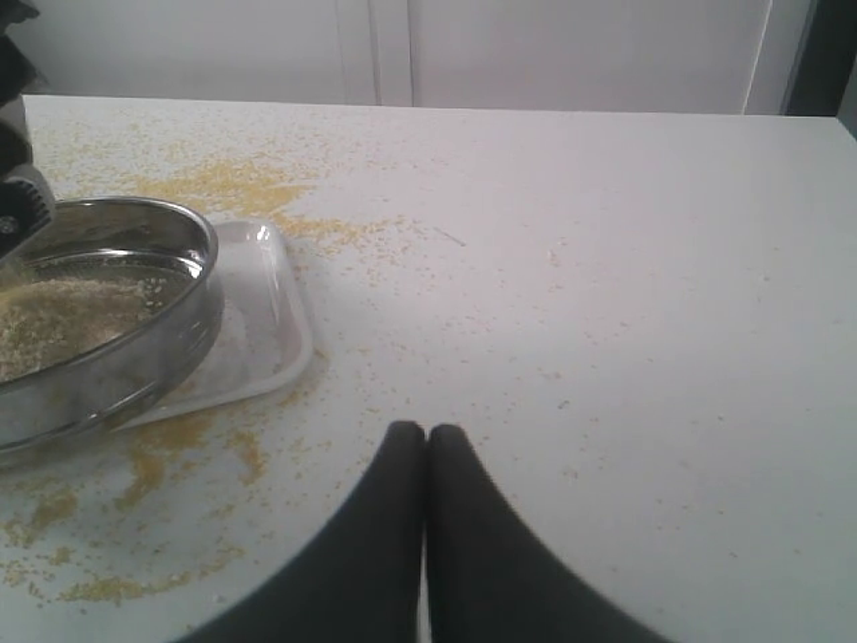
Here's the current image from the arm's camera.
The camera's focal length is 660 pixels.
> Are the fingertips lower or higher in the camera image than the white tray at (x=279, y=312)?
lower
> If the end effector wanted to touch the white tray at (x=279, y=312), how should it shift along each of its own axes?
91 mm to the left, 86 mm down and 291 mm forward
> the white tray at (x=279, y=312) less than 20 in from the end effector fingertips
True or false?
true
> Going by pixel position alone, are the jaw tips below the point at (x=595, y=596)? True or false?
false
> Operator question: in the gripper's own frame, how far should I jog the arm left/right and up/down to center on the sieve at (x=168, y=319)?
126 mm to the left and 55 mm down
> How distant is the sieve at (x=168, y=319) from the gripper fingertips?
about 248 mm
